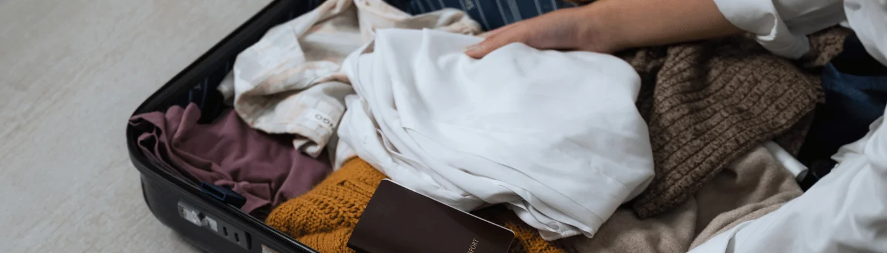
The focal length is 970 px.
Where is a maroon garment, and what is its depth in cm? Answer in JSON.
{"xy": [229, 155], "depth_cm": 108.6}
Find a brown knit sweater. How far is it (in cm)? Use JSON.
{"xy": [720, 108], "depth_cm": 98.3}
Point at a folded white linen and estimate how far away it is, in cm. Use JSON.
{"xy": [500, 128], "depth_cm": 93.7}
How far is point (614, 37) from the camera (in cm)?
103.1
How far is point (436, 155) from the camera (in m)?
0.933
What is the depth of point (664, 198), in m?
0.940
